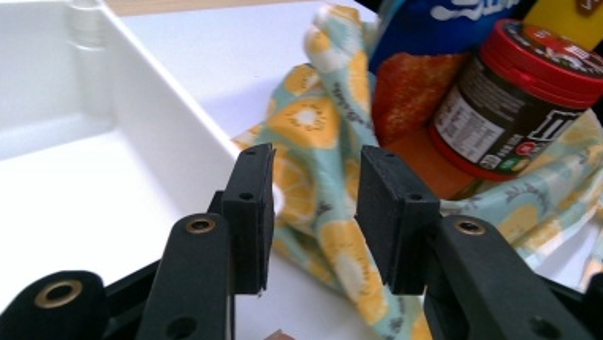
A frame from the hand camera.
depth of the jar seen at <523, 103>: 0.172 m
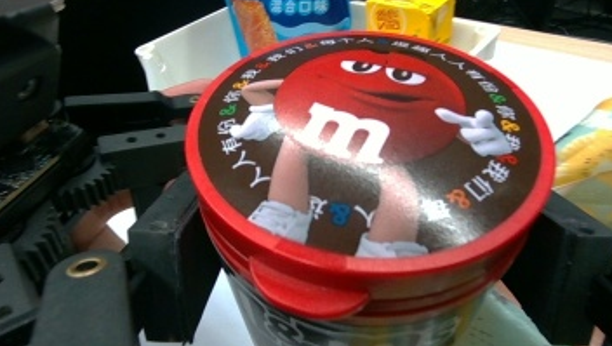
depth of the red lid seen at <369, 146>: 0.052 m
